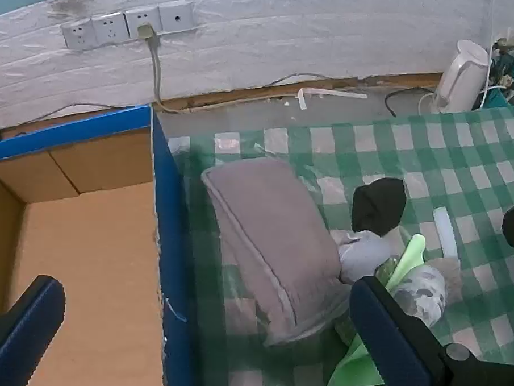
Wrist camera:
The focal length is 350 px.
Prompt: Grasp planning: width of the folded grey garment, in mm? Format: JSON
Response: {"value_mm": 90}

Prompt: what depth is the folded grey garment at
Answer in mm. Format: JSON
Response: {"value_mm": 294}

